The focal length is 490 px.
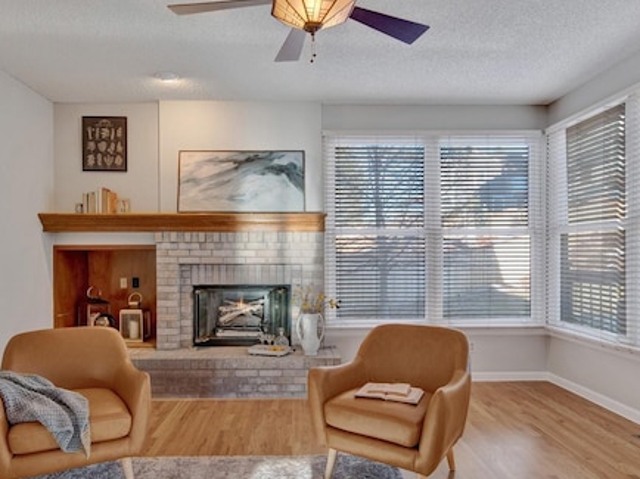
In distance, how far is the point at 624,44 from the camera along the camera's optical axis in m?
3.73

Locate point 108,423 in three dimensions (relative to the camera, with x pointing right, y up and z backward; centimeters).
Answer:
(-105, -91, -236)

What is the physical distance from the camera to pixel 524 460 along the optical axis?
9.90 ft

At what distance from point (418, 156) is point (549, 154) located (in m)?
1.27

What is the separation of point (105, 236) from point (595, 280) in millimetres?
4451

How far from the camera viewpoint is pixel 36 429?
2.19m

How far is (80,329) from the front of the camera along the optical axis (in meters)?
2.89

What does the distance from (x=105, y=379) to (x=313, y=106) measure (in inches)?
129

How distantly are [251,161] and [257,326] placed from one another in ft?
5.40

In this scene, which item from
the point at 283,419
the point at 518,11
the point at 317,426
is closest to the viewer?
the point at 317,426

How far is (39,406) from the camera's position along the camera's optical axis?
2.21 metres

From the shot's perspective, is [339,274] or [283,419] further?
[339,274]

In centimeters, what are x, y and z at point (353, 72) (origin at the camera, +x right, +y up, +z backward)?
(26, 136, -413)

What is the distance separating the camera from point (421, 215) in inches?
199

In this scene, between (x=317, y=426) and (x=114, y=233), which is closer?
(x=317, y=426)

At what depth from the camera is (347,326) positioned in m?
4.91

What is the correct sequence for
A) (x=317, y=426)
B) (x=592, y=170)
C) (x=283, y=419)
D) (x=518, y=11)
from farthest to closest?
(x=592, y=170)
(x=283, y=419)
(x=518, y=11)
(x=317, y=426)

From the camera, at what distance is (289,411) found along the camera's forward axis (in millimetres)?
3907

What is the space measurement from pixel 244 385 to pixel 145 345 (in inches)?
46.3

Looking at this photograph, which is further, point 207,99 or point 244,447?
point 207,99

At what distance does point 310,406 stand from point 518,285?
10.4ft

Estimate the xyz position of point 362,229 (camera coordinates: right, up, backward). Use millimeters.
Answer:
(413, 97, -4994)

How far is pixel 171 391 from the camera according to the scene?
13.9 feet
